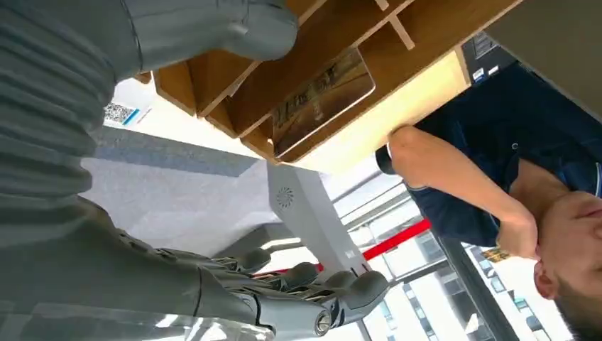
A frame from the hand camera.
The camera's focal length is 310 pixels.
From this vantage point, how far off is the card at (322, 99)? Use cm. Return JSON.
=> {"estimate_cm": 14.6}
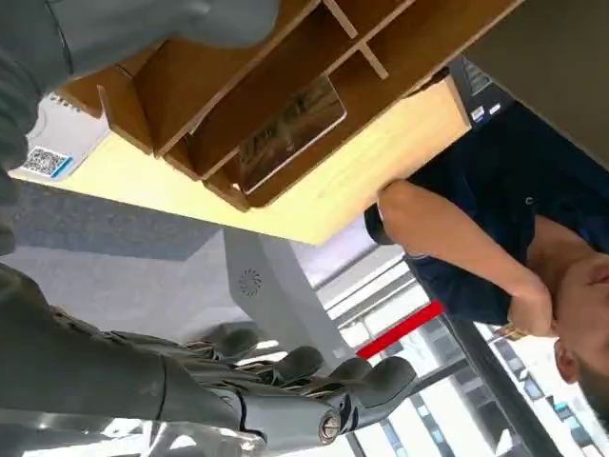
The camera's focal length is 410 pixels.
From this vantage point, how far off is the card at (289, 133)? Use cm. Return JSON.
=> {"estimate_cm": 18.5}
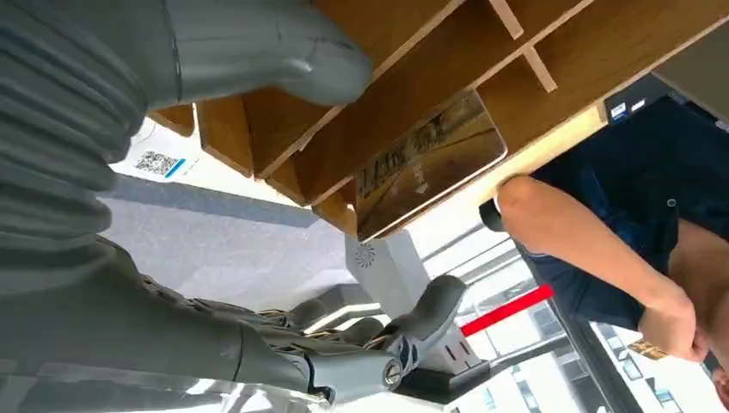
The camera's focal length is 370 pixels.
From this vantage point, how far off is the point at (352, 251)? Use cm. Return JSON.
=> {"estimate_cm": 140.9}
